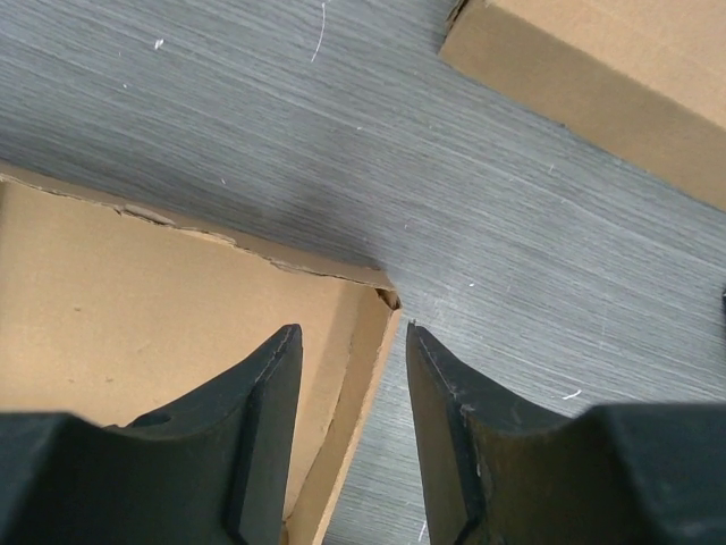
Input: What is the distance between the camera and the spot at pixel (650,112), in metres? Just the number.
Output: 0.199
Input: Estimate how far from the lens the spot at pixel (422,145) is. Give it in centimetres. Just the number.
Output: 24.7
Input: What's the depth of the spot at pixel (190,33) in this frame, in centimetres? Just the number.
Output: 22.8
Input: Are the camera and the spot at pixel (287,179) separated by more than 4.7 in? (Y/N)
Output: Y
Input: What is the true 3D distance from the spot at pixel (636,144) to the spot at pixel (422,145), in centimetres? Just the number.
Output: 11.2
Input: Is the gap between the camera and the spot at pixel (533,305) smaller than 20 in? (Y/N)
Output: Y
